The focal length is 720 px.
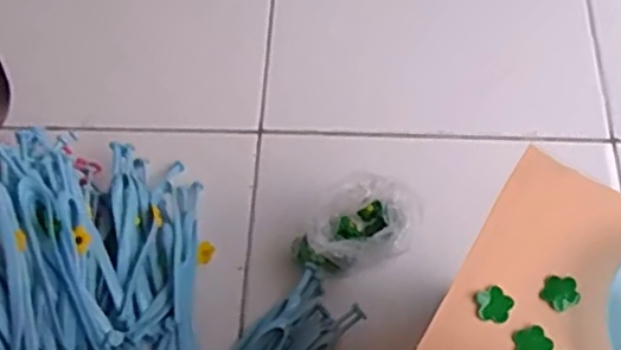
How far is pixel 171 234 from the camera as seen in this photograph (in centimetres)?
71.7

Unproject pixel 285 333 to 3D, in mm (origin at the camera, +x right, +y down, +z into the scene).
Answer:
(-23, 144, 656)

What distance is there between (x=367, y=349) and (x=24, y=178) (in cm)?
33.4

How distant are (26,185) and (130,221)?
0.371 ft

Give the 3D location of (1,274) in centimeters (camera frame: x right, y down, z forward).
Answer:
(-25.0, 8.1, 61.4)

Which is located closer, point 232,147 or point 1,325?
point 1,325

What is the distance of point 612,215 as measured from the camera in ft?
1.514

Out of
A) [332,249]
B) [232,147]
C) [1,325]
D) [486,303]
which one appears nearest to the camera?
[486,303]

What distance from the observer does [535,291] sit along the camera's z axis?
44.8cm

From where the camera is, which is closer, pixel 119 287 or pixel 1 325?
pixel 1 325

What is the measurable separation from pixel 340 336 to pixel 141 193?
0.799ft

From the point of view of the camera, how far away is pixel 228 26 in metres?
1.024

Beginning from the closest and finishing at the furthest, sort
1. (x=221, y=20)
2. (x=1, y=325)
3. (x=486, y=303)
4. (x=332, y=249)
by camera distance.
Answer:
1. (x=486, y=303)
2. (x=1, y=325)
3. (x=332, y=249)
4. (x=221, y=20)

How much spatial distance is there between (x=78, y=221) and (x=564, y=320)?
412mm

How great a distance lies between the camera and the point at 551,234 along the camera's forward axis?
0.462 meters

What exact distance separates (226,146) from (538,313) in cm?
45.5

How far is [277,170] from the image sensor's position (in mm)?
809

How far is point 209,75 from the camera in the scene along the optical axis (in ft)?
3.425

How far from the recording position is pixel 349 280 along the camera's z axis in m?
0.700

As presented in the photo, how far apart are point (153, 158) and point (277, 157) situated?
0.434 ft

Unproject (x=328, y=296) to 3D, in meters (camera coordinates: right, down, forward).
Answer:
(0.018, 0.117, 0.701)

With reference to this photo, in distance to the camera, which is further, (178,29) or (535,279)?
(178,29)

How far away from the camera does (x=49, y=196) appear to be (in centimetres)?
63.0
